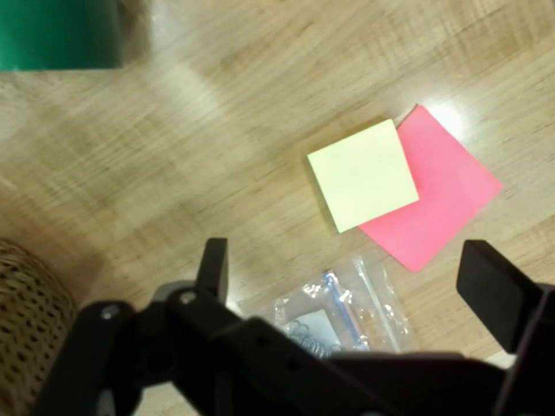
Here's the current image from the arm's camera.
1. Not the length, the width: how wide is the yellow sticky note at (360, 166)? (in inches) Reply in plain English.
A grasp on the yellow sticky note at (360, 166) requires a jaw opening of about 2.0 inches.
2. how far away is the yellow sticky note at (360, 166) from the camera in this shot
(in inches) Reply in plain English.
From the viewpoint of this photo, the yellow sticky note at (360, 166) is 9.7 inches away.
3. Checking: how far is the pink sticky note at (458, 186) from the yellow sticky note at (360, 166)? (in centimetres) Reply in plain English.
The straight-line distance between the pink sticky note at (458, 186) and the yellow sticky note at (360, 166) is 6.5 centimetres.
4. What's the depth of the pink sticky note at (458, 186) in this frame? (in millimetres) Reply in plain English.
The pink sticky note at (458, 186) is at a depth of 260 millimetres.
